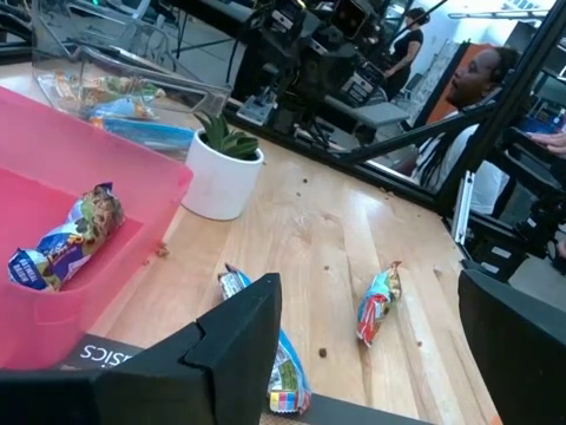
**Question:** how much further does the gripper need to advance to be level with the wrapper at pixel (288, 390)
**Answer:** 9.2 cm from the fingertips.

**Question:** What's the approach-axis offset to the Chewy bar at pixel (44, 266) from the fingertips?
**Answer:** Around 10.7 cm forward.

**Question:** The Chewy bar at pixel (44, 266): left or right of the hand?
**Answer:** That's left.

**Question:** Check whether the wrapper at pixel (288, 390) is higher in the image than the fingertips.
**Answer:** No.

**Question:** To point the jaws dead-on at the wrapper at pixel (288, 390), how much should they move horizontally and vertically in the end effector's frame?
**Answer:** The alignment correction needed for the wrapper at pixel (288, 390) in the end effector's frame is 3.8 cm to the left and 13.0 cm down.

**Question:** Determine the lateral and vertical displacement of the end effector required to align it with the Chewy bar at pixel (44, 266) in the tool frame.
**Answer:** The gripper should go 18.4 cm to the left and 5.0 cm down.

